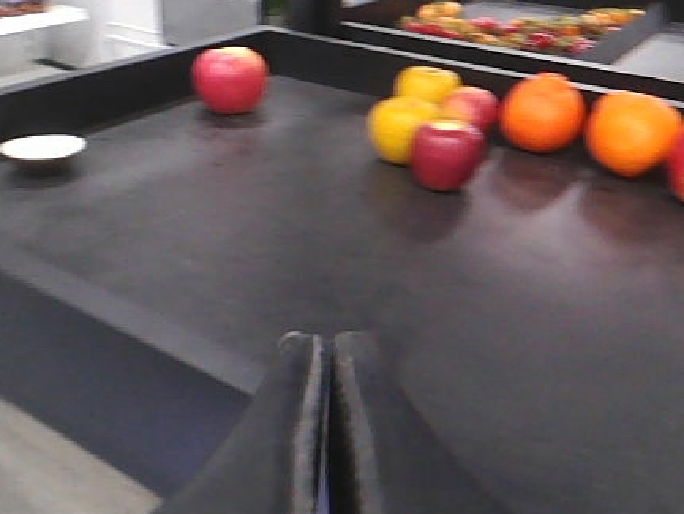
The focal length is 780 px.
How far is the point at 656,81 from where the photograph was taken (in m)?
1.030

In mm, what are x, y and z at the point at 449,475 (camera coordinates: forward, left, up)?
(82, -11, -22)

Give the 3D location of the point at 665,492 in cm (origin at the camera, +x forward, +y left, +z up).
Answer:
(48.0, -19.0, -13.8)

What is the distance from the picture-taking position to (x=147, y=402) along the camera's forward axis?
505 mm

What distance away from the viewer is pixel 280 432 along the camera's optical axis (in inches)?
3.48

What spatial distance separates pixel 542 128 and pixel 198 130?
430 mm

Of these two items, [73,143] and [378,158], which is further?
[378,158]

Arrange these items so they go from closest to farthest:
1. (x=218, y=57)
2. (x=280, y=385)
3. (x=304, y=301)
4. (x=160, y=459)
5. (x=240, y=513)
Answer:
1. (x=240, y=513)
2. (x=280, y=385)
3. (x=160, y=459)
4. (x=304, y=301)
5. (x=218, y=57)

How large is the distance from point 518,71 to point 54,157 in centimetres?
65.4

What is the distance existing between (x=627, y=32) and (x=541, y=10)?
1.196 feet

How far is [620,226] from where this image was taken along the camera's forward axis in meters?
0.797

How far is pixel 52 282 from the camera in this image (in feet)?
1.742

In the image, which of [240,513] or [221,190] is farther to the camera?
[221,190]

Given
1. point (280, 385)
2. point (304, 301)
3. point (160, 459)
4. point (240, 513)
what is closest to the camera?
point (240, 513)

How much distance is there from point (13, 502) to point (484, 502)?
2.893ft

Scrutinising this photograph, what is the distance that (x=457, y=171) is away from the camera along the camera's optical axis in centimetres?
82.7

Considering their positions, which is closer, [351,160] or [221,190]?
[221,190]

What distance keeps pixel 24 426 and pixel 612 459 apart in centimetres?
55.8

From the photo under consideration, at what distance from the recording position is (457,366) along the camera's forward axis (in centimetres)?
57.8

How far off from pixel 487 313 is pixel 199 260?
25.4 cm

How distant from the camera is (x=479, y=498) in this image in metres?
0.078

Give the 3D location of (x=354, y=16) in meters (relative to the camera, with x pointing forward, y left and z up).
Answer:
(1.405, -0.023, 0.440)

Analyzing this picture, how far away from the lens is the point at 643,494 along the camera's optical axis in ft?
1.568
